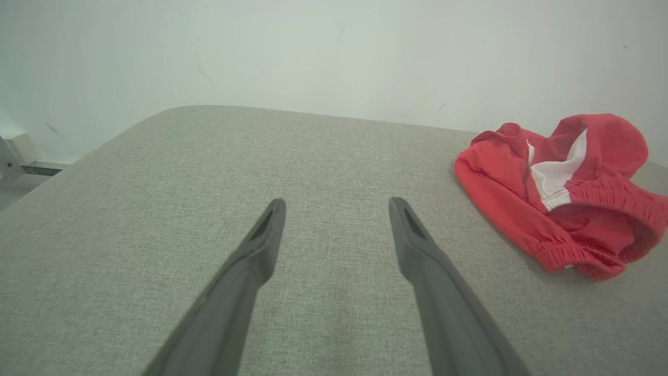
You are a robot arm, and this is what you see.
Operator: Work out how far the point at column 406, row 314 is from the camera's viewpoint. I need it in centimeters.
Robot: 17.7 cm.
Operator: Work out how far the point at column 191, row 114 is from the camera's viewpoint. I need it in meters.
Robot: 0.424 m.
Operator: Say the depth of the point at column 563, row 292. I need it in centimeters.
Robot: 19.9 cm.
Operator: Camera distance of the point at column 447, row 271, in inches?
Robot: 2.8 in.
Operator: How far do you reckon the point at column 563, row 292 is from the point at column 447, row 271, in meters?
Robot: 0.210 m.
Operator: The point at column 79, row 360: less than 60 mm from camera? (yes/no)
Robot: No.
